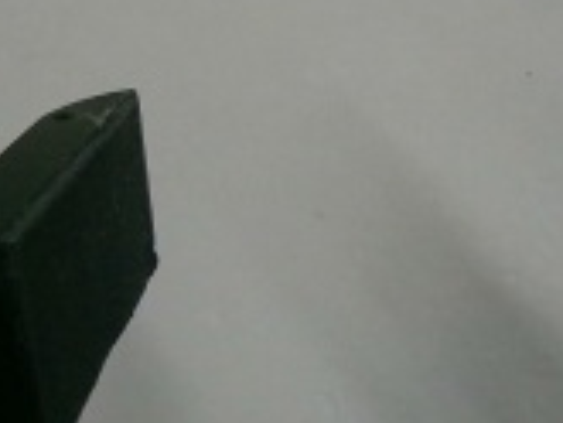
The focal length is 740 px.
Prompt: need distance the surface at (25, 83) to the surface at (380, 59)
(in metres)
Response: They're about 0.094 m apart.

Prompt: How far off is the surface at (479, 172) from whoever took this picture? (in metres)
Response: Around 0.160 m.

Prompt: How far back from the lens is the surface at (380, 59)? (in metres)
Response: I'd say 0.180 m.

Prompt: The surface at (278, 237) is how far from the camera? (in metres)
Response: The depth is 0.165 m.

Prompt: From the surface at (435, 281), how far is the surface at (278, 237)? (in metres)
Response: Just about 0.036 m.

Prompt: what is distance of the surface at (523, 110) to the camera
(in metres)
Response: 0.164 m from the camera.

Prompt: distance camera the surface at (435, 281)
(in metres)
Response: 0.152 m.

